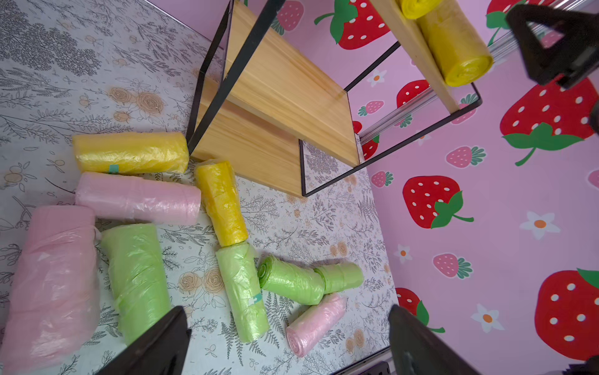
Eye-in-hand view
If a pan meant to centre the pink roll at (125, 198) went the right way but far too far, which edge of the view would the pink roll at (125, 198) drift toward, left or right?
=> Right.
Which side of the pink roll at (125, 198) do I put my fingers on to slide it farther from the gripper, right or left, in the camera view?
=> Right.
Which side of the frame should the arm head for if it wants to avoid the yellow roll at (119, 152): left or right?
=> Right.
